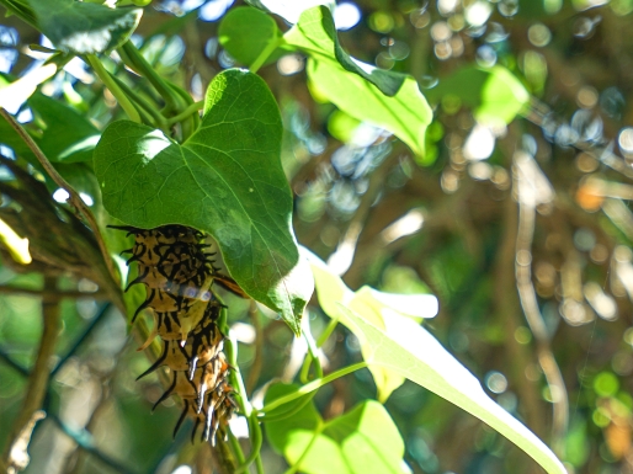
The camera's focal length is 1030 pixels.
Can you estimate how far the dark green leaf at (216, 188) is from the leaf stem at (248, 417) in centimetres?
6.4cm

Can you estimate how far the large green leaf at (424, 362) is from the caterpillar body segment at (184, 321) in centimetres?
5.1cm

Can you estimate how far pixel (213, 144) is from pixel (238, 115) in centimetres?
0.8cm

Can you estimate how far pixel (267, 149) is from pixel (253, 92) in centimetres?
1.3cm

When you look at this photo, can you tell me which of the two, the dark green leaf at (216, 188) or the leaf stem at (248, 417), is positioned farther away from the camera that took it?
The leaf stem

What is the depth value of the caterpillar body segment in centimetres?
21.9cm

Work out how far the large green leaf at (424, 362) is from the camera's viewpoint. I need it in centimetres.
21.1cm

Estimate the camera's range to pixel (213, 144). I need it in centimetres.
21.8cm

